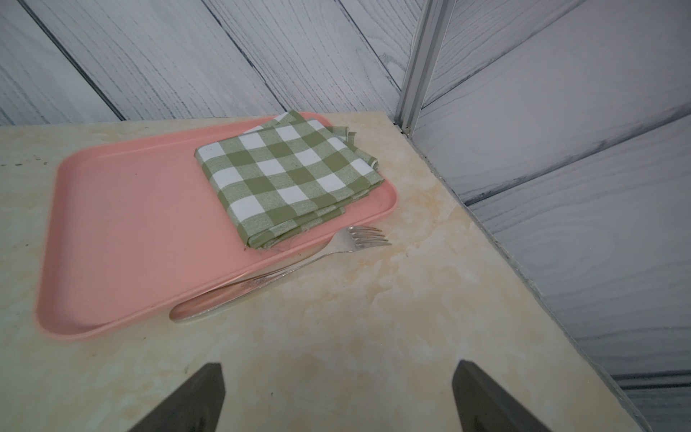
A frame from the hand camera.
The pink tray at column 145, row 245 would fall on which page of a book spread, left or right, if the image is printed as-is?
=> Left
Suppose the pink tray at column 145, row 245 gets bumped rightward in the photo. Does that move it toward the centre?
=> Yes
